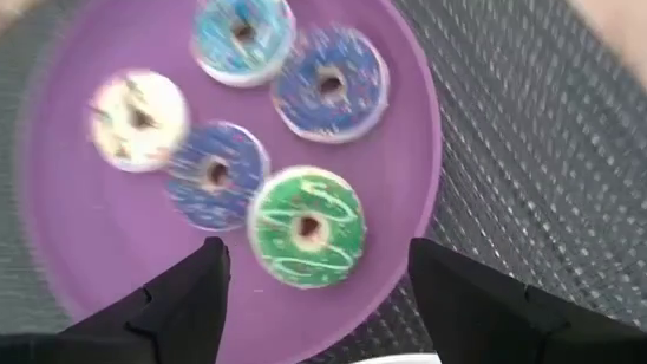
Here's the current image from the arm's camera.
Which way should I push the green donut located at (307, 226) to get it farther from the blue donut located at (209, 196): right or left, from the camera's view?
=> right
If the blue donut located at (209, 196) slid into the green donut located at (307, 226), which way would the green donut located at (307, 226) get knocked from the camera's view, right or left?
=> right
